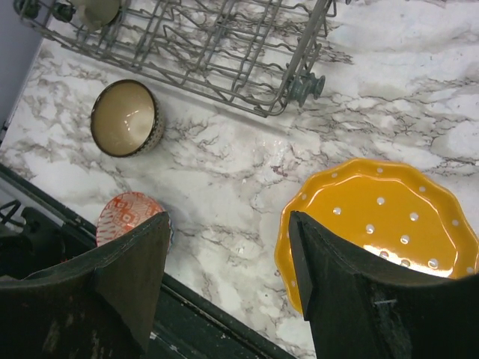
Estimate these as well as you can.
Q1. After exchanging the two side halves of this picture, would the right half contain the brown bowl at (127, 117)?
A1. Yes

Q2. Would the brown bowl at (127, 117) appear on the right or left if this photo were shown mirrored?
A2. Right

